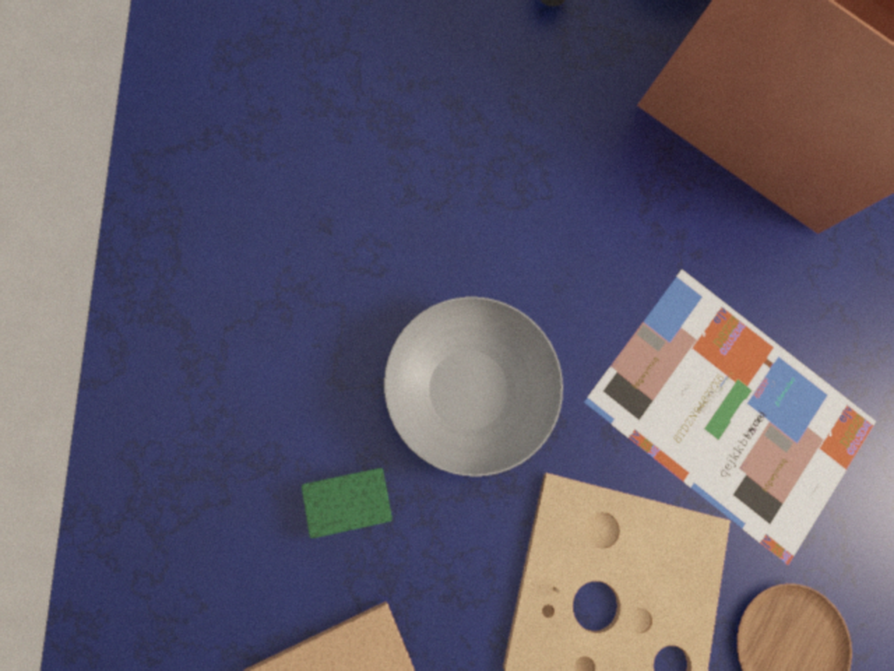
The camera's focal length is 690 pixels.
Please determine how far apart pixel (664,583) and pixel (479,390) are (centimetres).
29.4
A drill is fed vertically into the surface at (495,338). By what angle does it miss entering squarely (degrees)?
27
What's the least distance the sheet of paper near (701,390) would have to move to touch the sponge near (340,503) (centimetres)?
24.6
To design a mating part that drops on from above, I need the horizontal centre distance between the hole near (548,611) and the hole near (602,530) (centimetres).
10.6
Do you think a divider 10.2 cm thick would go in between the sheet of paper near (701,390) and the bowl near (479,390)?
No
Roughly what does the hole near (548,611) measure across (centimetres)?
1.4
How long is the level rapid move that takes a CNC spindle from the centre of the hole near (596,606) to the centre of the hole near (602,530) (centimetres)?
8.1
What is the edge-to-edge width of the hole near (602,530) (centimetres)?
3.9
